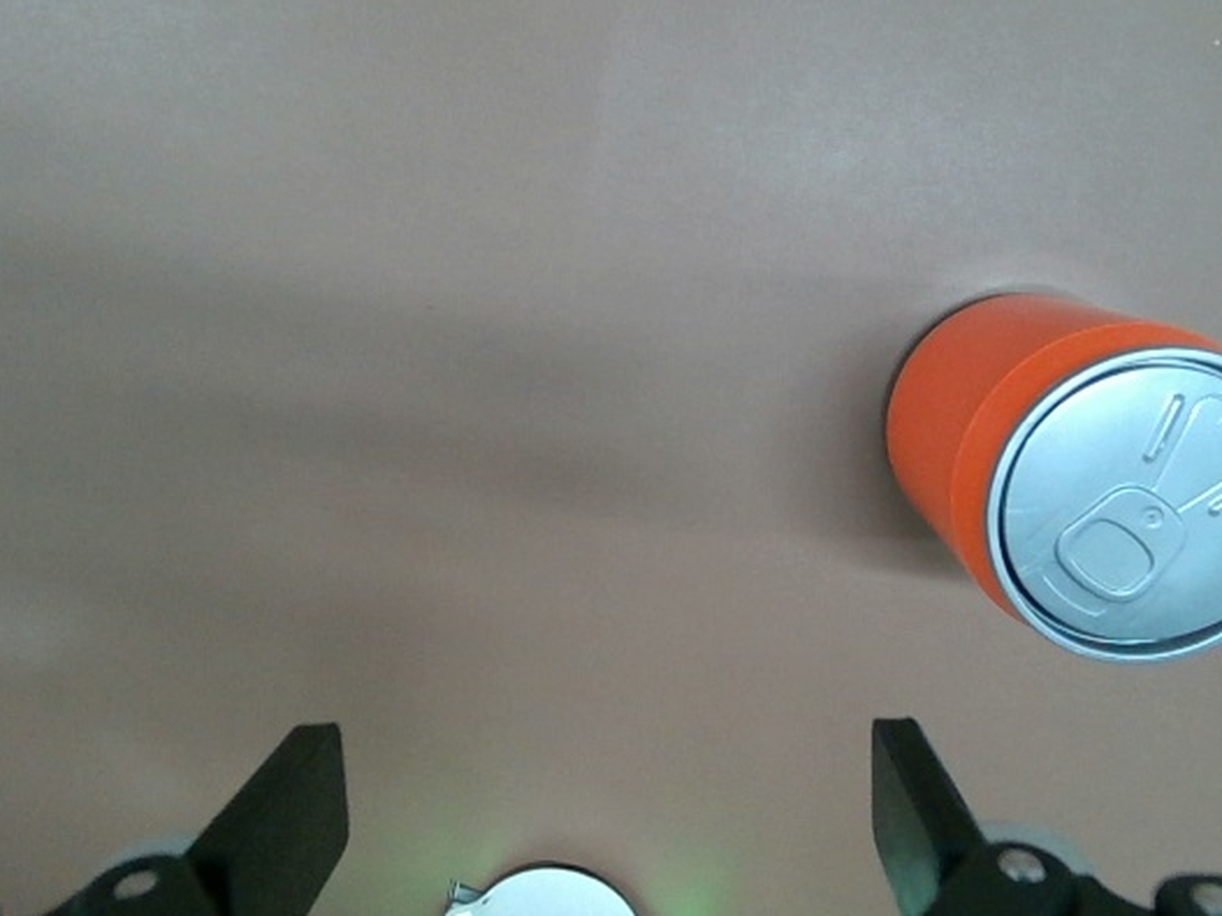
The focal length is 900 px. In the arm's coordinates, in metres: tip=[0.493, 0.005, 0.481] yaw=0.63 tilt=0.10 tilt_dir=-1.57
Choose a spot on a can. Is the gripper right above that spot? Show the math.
Can: at (1118, 478)
Spot straight below the gripper: (685, 357)
Offset right in the image: about 0.221 m
Offset up in the image: about -0.034 m
Image right, in the arm's axes = (cos(yaw), sin(yaw)) = (cos(0.63), sin(0.63)) = (0.808, 0.589)
Image up, in the arm's axes = (-sin(yaw), cos(yaw)) = (-0.589, 0.808)
Move = offset right * image right + offset up * image up = 0.221 * (0.808, 0.589) + (-0.034) * (-0.589, 0.808) = (0.199, 0.103) m
Goal = tip + move = (0.493, 0.005) + (0.199, 0.103) = (0.692, 0.108) m
Distance to move = sqrt(0.199^2 + 0.103^2) = 0.224 m
Lined up (within 0.02 m)? 0.224 >= 0.02, so no
